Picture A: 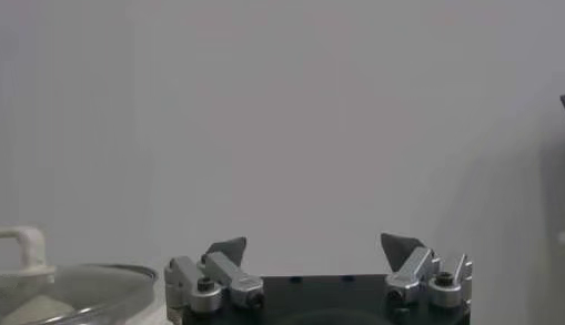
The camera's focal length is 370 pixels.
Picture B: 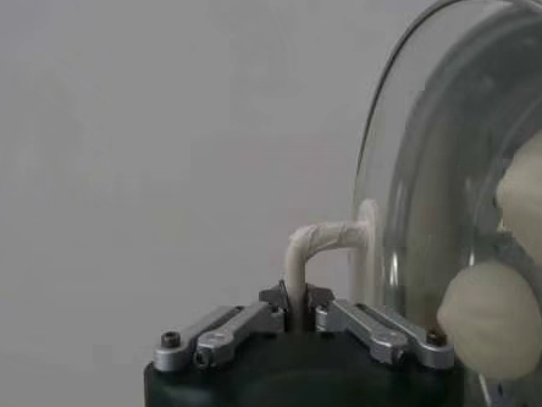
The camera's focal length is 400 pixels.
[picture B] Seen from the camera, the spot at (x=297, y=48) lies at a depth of 50.9 cm.
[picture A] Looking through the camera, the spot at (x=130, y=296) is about 33.6 cm away.
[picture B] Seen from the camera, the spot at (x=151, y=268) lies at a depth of 49.1 cm.
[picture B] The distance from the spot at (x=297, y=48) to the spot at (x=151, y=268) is 33.0 cm.
